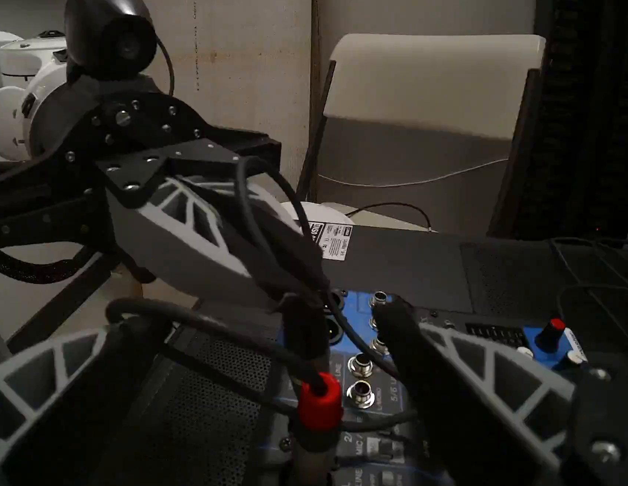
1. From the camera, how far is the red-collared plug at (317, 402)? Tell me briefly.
Looks like 10.3 centimeters.
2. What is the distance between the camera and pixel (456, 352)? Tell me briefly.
8.4 centimeters, roughly.
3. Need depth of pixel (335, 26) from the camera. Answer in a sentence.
The camera is 97.5 centimeters from pixel (335, 26).
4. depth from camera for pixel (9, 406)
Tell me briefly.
5.7 centimeters, roughly.
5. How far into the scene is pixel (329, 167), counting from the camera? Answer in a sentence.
It's about 117.3 centimeters away.
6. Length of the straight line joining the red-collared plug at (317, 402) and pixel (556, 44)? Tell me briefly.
Looks like 107.9 centimeters.
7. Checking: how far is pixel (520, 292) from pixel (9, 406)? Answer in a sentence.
They're about 34.7 centimeters apart.
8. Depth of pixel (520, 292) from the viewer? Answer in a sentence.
I'd say 31.1 centimeters.
